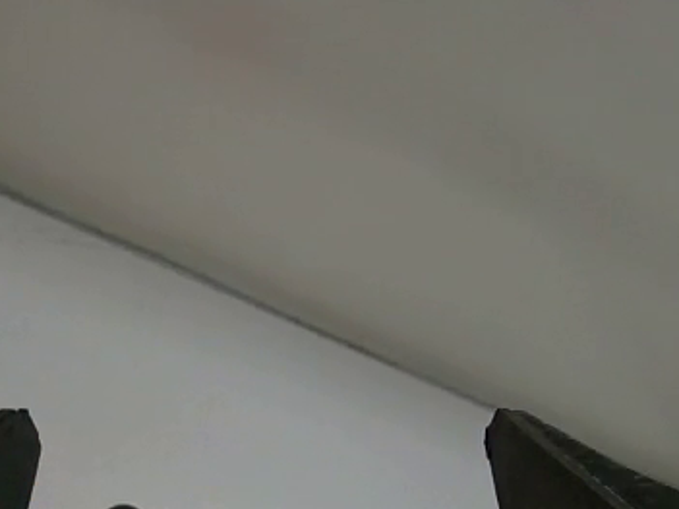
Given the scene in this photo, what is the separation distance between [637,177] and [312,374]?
1.239 feet

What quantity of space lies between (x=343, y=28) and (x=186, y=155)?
19.2cm

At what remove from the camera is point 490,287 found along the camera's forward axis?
0.84 metres

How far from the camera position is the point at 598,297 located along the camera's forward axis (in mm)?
851

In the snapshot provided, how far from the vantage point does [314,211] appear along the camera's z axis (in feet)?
2.58

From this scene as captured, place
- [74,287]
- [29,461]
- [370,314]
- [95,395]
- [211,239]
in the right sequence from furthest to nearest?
[370,314]
[211,239]
[74,287]
[95,395]
[29,461]

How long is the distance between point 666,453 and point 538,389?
8.50 inches

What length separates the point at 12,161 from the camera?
748 millimetres

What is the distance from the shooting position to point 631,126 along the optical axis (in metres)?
0.75

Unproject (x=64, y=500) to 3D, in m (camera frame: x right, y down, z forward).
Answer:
(-0.194, 0.173, 0.506)

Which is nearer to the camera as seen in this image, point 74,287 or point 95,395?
point 95,395

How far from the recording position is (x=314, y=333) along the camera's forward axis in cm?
83.3

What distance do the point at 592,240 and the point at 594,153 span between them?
0.10m

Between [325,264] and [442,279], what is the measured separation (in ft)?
0.42

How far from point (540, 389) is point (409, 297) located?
21.8 cm

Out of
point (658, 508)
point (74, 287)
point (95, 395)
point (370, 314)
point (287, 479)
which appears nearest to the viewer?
point (658, 508)

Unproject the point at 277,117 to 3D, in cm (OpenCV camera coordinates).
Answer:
(-6.0, -12.8, 73.5)

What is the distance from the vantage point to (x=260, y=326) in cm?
79.2

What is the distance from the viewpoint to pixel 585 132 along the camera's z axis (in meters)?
0.75

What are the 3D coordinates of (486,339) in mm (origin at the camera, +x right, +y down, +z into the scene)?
(168, 99, 878)

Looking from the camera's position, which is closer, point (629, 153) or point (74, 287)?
point (74, 287)

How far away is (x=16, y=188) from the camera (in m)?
0.76

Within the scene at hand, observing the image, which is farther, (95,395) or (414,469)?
(414,469)
